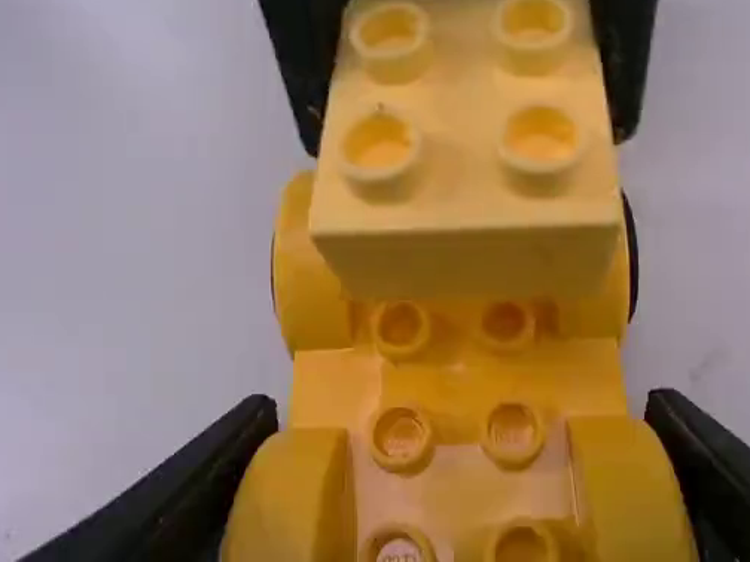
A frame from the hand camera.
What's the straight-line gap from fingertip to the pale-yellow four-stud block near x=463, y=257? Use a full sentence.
The straight-line distance between the gripper tips and the pale-yellow four-stud block is 0.042 m.
